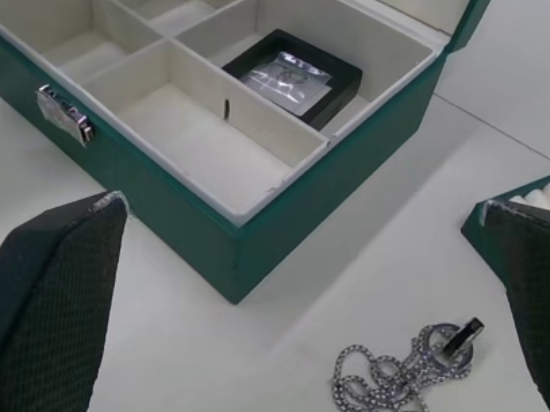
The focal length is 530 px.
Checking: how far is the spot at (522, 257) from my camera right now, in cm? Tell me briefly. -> The depth of the spot at (522, 257) is 9.1 cm.
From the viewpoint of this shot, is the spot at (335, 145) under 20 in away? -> Yes.
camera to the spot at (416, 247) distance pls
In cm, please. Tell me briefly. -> The camera sees the spot at (416, 247) at a depth of 28.0 cm.
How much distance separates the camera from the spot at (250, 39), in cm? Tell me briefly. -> From the lens, the spot at (250, 39) is about 35.5 cm away.
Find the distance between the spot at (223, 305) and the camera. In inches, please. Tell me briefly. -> The estimated depth of the spot at (223, 305) from the camera is 9.8 in.
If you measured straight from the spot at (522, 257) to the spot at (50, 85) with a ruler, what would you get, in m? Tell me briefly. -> The spot at (522, 257) and the spot at (50, 85) sit about 0.232 m from each other.
